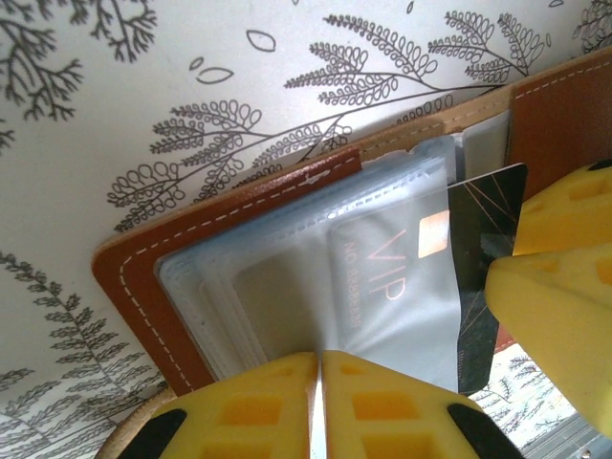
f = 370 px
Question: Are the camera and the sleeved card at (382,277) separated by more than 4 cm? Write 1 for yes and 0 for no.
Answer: 1

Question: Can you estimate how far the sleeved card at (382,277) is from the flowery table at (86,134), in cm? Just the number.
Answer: 7

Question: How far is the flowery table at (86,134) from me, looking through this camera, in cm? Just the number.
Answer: 6

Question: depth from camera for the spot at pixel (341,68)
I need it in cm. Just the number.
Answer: 7

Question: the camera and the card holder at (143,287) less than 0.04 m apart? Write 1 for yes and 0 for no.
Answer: 0

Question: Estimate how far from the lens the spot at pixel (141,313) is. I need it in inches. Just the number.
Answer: 3

